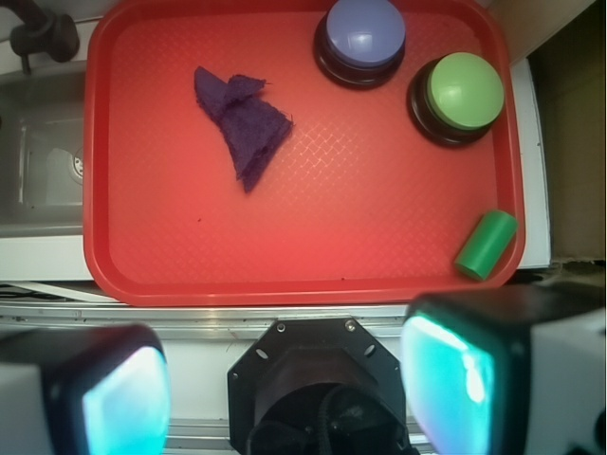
Query: Could you tell me how long the small green cylinder at pixel (485, 245) is in the real world?
Result: 6.8cm.
Query: I'd like the distance from the camera to the red plastic tray at pixel (312, 265).
Result: 29.0cm.
Query: How much distance separates the camera from the green dome at pixel (463, 92)?
Result: 27.0cm.
